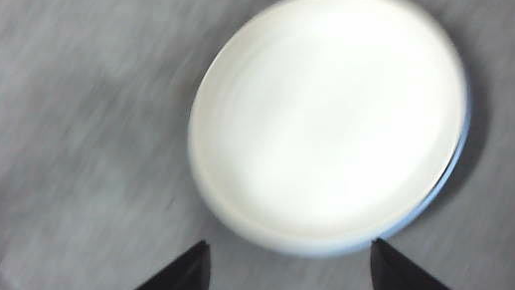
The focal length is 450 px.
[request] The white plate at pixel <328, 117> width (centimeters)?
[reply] 21.7 cm
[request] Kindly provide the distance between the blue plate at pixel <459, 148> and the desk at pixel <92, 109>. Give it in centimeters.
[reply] 36.6 cm
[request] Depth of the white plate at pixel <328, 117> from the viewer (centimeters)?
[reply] 34.4 cm
